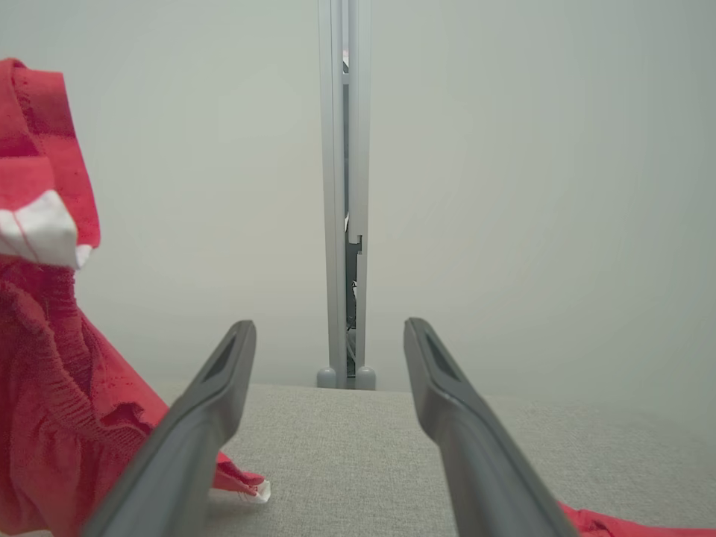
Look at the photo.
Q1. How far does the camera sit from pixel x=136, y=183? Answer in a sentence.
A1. The distance between the lens and pixel x=136, y=183 is 616 mm.

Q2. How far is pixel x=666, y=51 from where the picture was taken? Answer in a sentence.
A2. The depth of pixel x=666, y=51 is 553 mm.

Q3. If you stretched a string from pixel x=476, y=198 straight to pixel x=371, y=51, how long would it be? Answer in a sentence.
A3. Between pixel x=476, y=198 and pixel x=371, y=51, the distance is 273 mm.

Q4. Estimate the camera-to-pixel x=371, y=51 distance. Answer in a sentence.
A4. The camera is separated from pixel x=371, y=51 by 576 mm.

